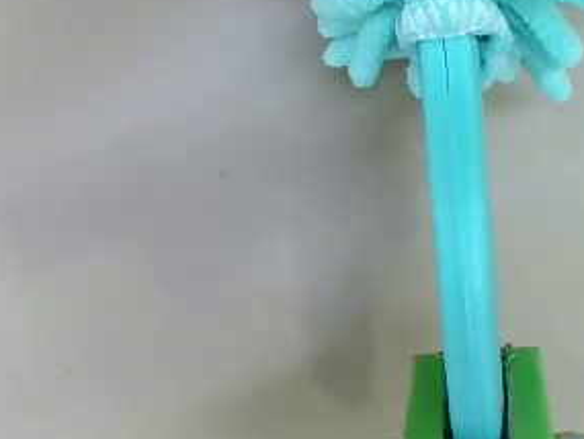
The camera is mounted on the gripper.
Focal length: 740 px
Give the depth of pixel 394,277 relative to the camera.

Roughly 21.3 cm.

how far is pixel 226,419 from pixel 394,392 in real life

Just about 5.1 cm.

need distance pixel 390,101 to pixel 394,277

Close to 5.1 cm.

